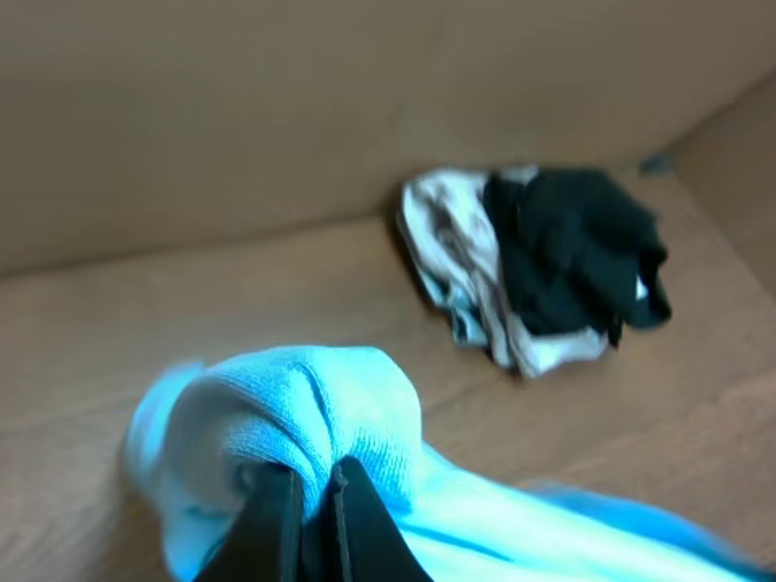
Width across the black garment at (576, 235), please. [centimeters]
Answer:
18.0 centimeters
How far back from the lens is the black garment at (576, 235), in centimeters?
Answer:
55.8 centimeters
